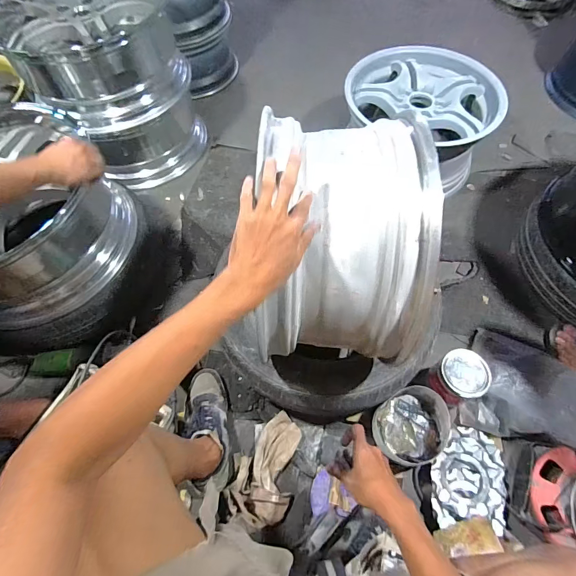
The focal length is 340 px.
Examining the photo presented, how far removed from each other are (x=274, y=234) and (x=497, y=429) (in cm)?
71.5

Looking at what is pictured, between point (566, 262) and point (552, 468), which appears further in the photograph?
point (566, 262)

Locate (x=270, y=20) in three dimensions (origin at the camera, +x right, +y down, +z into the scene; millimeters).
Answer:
(-91, -1411, 1796)

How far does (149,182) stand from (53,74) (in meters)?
0.40

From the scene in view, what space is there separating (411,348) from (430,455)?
1.166ft

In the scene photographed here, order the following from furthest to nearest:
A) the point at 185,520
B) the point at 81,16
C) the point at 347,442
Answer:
the point at 81,16
the point at 347,442
the point at 185,520

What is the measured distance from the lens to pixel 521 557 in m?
0.44

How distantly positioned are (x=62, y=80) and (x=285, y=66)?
106.5cm

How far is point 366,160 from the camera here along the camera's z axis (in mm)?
491

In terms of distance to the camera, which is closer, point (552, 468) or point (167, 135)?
point (552, 468)

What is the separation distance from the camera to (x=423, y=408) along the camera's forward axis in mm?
789

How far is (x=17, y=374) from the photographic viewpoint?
89.8 centimetres

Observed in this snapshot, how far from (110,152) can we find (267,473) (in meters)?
1.06

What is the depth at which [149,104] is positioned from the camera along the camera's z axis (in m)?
1.08

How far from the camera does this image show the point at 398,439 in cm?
74.7

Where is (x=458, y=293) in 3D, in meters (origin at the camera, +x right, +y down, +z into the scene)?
(0.476, 0.015, 0.950)

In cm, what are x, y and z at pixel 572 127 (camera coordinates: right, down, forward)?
(100.1, -56.4, 120.1)

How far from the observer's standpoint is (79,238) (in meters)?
0.75

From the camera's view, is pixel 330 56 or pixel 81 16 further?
pixel 330 56

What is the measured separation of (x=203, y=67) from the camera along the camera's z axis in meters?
1.35

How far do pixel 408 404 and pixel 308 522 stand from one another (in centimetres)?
33.4

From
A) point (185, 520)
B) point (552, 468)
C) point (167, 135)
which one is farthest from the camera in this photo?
point (167, 135)

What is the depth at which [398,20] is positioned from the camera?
1.76 m
